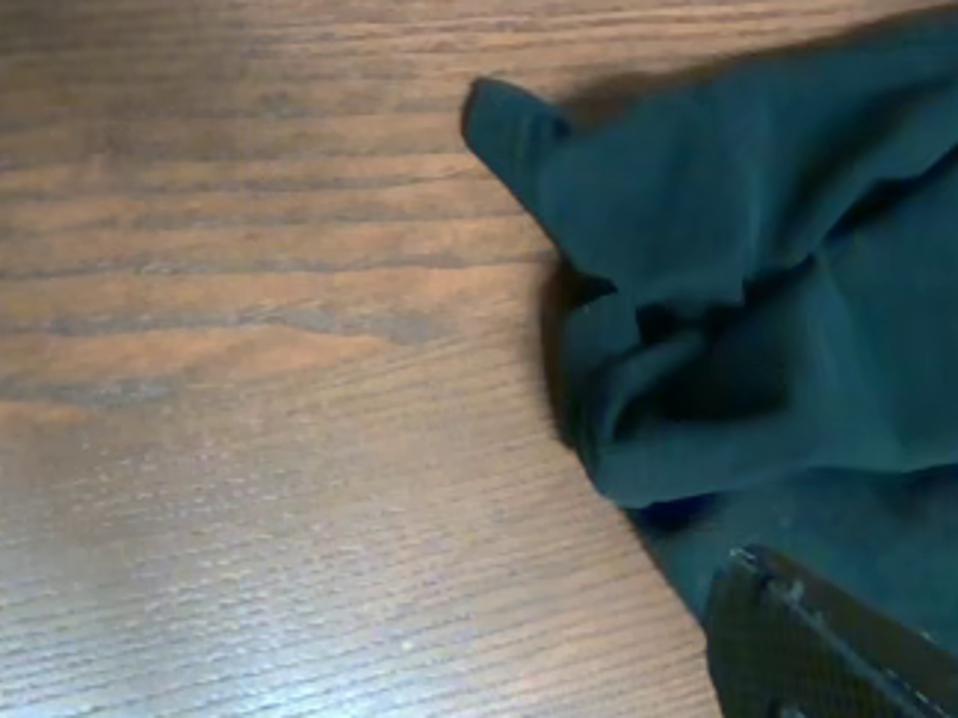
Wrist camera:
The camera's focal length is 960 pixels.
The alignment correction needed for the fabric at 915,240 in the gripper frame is 18.6 centimeters to the right and 5.8 centimeters down.
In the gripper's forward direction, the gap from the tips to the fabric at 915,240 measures 21.1 centimeters.
